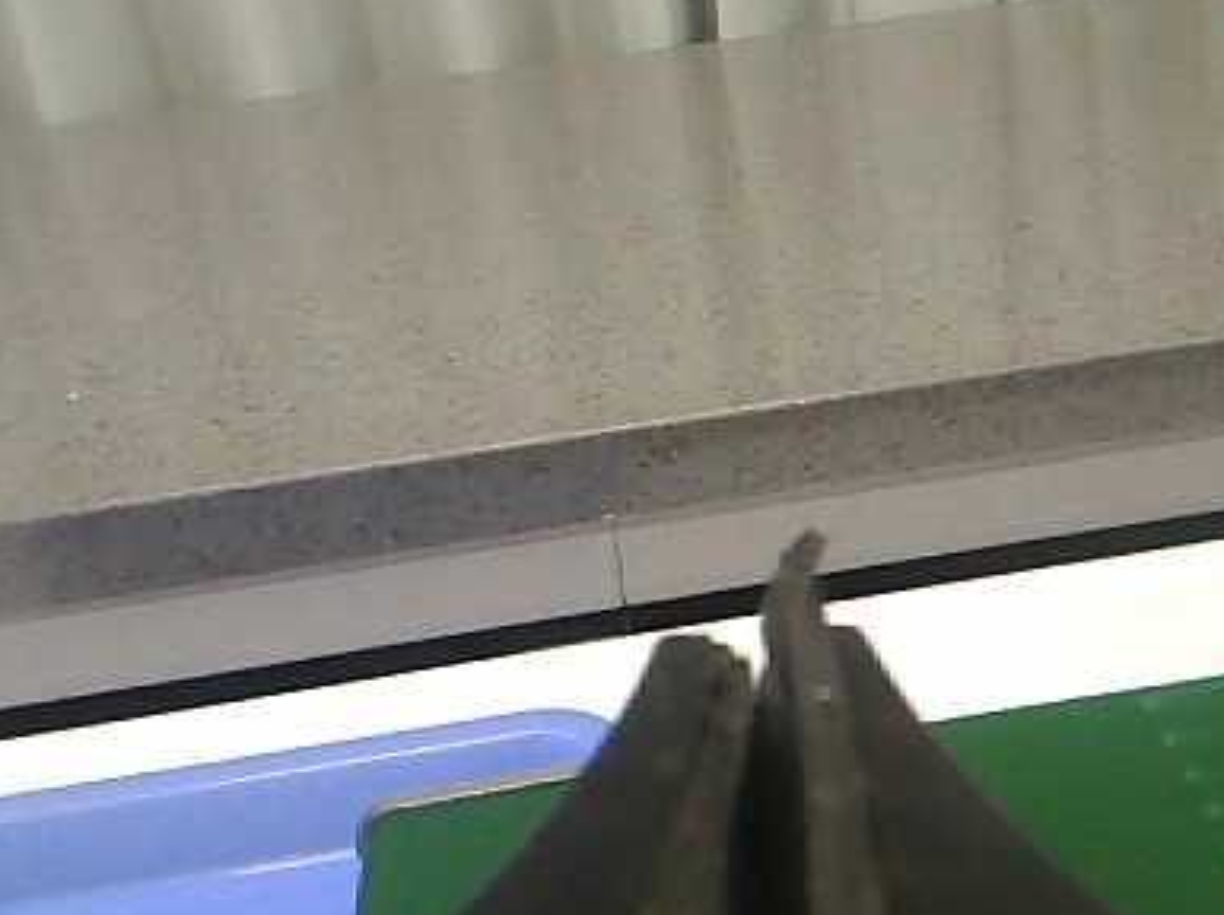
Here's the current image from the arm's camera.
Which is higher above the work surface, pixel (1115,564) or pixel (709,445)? Pixel (709,445)
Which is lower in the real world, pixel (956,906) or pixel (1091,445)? Pixel (1091,445)
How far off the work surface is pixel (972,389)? 8.5 cm
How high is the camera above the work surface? 37.4 cm
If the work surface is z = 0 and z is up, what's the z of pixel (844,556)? 1.5 cm
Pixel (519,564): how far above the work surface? 3.6 cm
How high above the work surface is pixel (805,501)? 4.5 cm
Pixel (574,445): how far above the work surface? 8.7 cm
